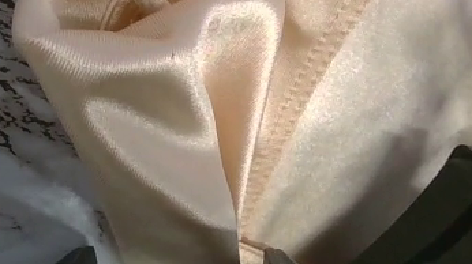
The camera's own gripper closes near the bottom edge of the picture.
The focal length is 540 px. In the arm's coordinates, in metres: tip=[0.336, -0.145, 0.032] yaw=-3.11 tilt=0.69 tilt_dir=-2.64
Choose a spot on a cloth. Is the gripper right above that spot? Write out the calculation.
Cloth: at (262, 57)
Where the gripper would land: (178, 261)
Offset right in the picture ≈ 0.023 m
Offset up in the picture ≈ 0.055 m
Picture right, in the arm's axes = (cos(yaw), sin(yaw)) = (cos(-3.11), sin(-3.11)) = (-1.000, -0.032)
Picture up, in the arm's axes = (-sin(yaw), cos(yaw)) = (0.032, -1.000)
Move = offset right · picture right + offset up · picture up = 0.023 · (-1.000, -0.032) + 0.055 · (0.032, -1.000) = (-0.021, -0.056) m
New position = tip + move = (0.336, -0.145) + (-0.021, -0.056) = (0.315, -0.201) m
Distance to move = √((-0.021)² + (-0.056)²) = 0.060 m
Lined up (within 0.02 m)? 0.060 ≥ 0.02, so no
